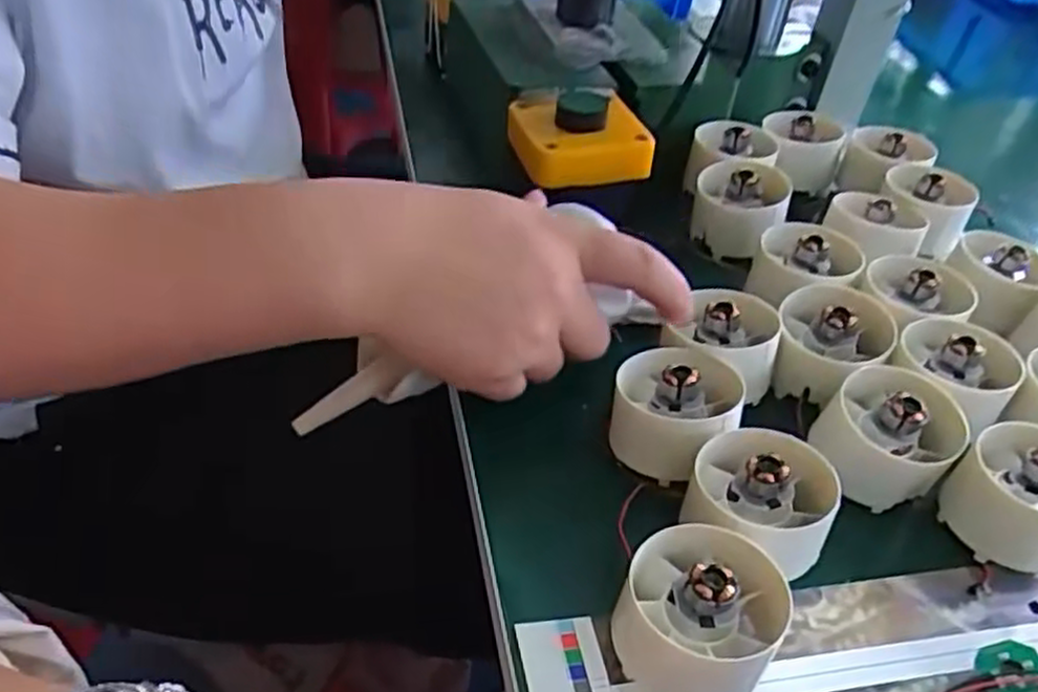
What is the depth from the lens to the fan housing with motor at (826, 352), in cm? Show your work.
Edges: (778, 345), (895, 345)
Actual span across the view ~ 5.4 cm
Apparent span = 895 - 778 = 117 px
Focal length ~ 790 px
Depth = focal length * actual span / apparent span = 790 * 5.4 / 117 = 36.5 cm
